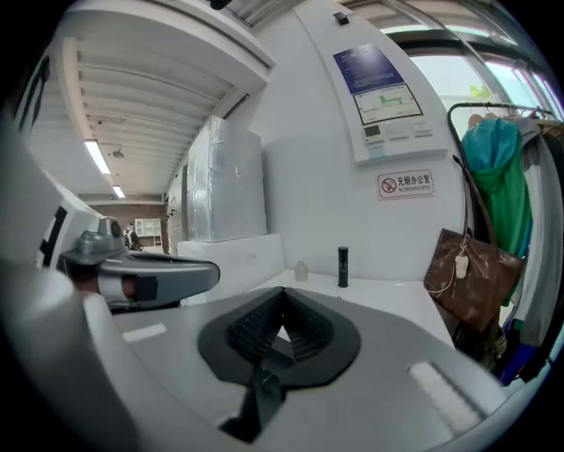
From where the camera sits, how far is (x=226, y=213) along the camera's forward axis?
23.64 inches

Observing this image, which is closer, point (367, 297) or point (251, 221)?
point (367, 297)

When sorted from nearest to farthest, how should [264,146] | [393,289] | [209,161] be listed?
[393,289] → [209,161] → [264,146]

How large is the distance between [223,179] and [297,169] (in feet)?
1.352

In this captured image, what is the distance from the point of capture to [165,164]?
2.203 m

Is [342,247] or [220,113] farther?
[220,113]

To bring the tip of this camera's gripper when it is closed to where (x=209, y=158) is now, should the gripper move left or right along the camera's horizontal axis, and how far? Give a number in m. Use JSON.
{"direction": "left", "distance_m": 0.343}

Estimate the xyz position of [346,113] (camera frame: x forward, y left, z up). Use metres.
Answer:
(0.515, -0.313, 0.550)

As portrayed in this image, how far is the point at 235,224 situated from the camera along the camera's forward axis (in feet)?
2.098

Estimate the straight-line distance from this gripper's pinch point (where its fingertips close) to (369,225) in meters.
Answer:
0.579

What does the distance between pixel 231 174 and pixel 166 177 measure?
3.713m

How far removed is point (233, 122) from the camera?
1.164 metres

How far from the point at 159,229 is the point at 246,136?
4956 millimetres

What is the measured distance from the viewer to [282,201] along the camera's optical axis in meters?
0.810

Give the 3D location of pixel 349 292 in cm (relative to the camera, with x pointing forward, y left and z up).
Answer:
(46.5, -26.1, -27.4)

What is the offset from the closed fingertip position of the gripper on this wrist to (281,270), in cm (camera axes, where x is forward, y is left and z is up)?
(67.6, 0.7, -23.1)

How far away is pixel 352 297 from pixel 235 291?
48.1 centimetres

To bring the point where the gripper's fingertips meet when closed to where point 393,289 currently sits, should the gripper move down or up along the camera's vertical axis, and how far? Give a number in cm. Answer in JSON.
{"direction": "down", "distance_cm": 20.6}

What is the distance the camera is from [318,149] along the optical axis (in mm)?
655

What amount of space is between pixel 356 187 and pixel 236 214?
1.937 ft

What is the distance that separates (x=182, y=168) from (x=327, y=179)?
3.278 feet

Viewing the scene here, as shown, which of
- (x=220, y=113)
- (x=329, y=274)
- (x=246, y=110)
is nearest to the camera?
(x=329, y=274)

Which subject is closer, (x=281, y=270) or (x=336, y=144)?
(x=336, y=144)

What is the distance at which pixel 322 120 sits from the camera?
2.046 feet

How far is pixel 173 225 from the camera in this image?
105.0 cm

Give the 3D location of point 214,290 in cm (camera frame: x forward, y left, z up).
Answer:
(46.5, 27.6, -26.4)

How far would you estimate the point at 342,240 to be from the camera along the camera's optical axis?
0.609 m
